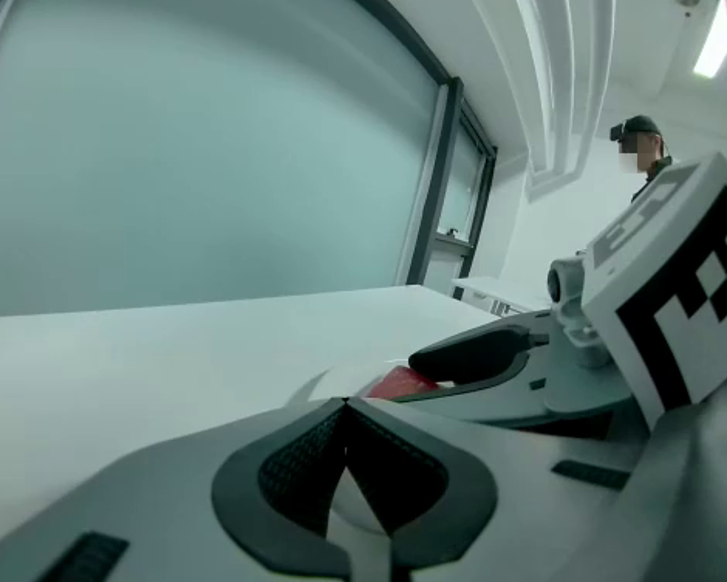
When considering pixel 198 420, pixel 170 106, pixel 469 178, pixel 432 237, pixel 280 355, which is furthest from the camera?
pixel 469 178

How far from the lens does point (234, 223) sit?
0.55 metres

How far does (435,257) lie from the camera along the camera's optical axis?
58.08 inches

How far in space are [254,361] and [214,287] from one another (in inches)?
19.65

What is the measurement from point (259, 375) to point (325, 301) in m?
0.19

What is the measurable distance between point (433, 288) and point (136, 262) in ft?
5.32

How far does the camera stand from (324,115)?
620 millimetres

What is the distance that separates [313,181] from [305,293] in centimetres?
38.4

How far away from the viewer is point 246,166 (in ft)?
1.71

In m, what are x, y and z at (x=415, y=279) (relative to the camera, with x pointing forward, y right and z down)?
(1.221, 0.274, -0.061)

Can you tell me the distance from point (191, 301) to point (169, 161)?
354 millimetres

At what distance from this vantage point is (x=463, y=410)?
0.09m

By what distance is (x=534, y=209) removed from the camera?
2.19 meters

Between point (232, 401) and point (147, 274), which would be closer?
point (232, 401)

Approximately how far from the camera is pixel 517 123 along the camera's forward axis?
3.746 feet

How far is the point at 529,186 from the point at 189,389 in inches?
112.23

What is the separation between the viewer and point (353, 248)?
0.93 metres

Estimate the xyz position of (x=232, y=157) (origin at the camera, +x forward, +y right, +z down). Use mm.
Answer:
(485, -323, -339)

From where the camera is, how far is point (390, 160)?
0.91 metres

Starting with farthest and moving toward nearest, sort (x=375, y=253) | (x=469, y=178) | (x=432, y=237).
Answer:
1. (x=469, y=178)
2. (x=432, y=237)
3. (x=375, y=253)

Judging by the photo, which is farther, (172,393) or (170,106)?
(170,106)

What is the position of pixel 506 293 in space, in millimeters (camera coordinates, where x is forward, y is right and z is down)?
(977, 647, 11)

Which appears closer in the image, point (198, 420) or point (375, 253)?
point (198, 420)
